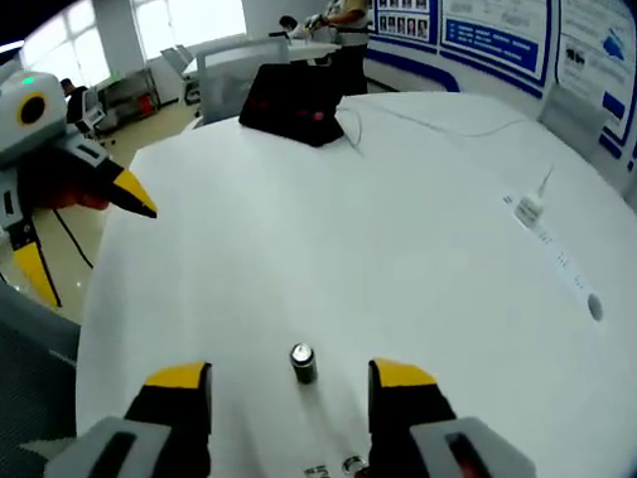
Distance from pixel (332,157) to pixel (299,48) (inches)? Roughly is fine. ~64 inches
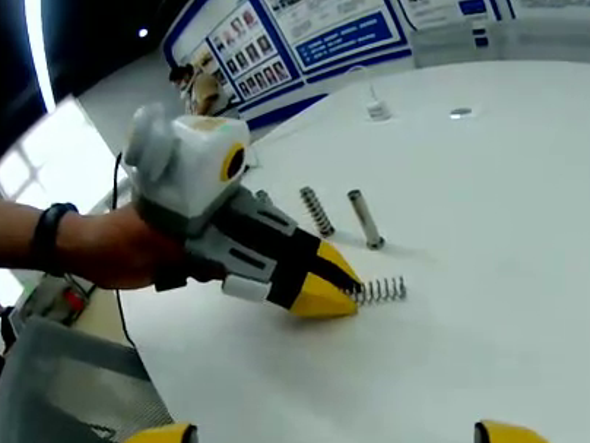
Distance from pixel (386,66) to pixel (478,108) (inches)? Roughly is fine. ~84 inches
